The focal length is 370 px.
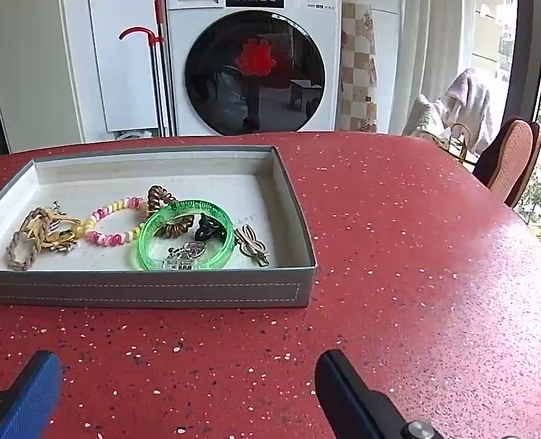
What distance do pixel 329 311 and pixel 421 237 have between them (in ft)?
0.49

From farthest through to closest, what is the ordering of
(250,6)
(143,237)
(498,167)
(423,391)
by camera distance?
(250,6), (498,167), (143,237), (423,391)

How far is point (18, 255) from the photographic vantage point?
27.4 centimetres

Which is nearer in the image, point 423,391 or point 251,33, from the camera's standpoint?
point 423,391

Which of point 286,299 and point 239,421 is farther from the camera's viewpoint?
point 286,299

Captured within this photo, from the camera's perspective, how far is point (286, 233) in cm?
32.5

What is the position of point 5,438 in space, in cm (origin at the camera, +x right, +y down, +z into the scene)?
(-5.6, 4.8, 5.5)

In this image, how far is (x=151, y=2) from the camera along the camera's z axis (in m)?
1.06

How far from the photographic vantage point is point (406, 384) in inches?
8.23

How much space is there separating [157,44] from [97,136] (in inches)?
15.83

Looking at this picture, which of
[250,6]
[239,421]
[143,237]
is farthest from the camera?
[250,6]

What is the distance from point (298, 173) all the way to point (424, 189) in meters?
0.16

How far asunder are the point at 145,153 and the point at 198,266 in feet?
0.61

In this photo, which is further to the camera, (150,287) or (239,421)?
(150,287)

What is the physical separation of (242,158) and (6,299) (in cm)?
28.5

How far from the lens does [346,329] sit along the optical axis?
0.24 metres

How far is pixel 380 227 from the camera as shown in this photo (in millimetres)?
357

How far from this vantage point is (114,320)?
232 mm

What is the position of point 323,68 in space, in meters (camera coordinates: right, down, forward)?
(0.213, -0.547, 1.268)

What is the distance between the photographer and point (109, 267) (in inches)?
10.70

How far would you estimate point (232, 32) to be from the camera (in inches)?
45.12

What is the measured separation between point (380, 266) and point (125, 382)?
219 millimetres

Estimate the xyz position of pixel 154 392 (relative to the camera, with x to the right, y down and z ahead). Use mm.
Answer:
(-64, 100, 190)
